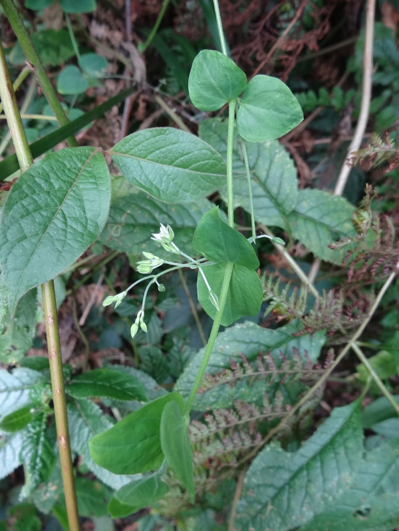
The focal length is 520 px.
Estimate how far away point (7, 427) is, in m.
0.26
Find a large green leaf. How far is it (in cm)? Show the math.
Pixel: (251, 350)
Edges: (179, 391), (321, 332)
Size in pixels = √((321 − 179)² + (391 − 332)²) = 154 px
Real size ≈ 7.9 cm
Distance = focal length × real size / size in pixels = 520 × 7.9 / 154 = 26.7 cm
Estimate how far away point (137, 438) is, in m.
0.17
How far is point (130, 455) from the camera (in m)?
0.17
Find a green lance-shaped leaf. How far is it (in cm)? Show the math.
Pixel: (170, 164)
Edges: (110, 150), (225, 178)
Size in pixels = √((225 − 110)² + (178 − 150)²) = 118 px
Real size ≈ 4.7 cm
Distance = focal length × real size / size in pixels = 520 × 4.7 / 118 = 20.7 cm
